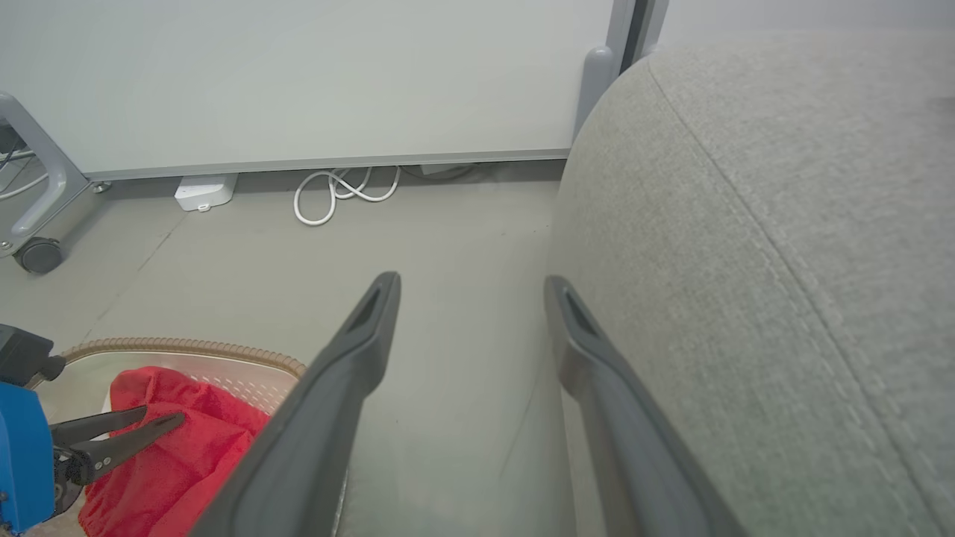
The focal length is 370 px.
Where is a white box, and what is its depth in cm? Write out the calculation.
Position in the image: (203, 192)
Edge pixels: (174, 195), (232, 191)
Size in the image = √((232 - 174)² + (195 - 191)²) = 58 px
True size ≈ 10.3 cm
Distance = focal length · true size / size in the image = 370 · 10.3 / 58 = 65.7 cm
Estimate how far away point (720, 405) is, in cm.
11.7
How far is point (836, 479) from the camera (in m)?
0.084
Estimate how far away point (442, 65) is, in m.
0.527
